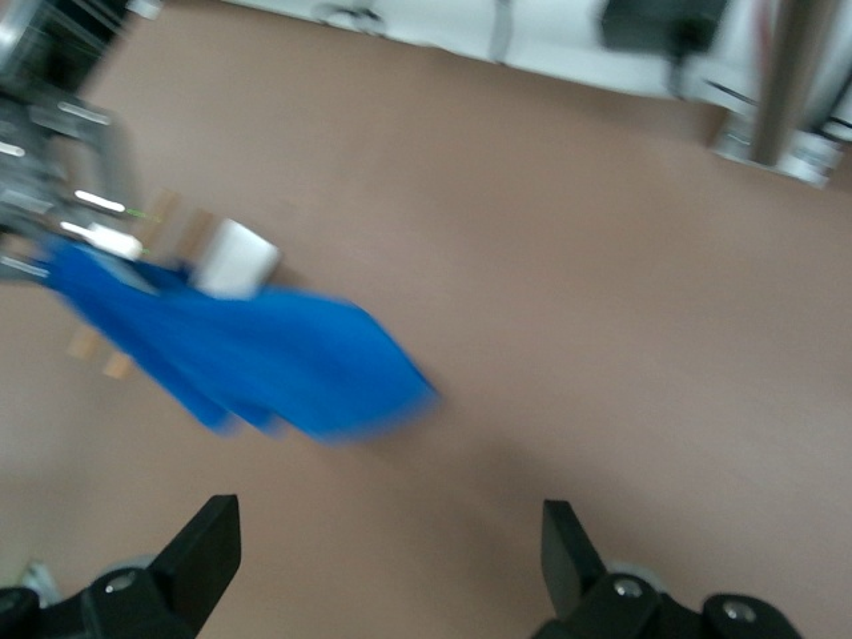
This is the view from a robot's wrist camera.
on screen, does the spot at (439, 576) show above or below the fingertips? below
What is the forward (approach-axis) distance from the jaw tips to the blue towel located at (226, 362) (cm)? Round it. roughly 13 cm
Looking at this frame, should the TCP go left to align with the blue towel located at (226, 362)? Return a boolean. true
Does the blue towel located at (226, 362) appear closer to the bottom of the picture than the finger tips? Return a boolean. false
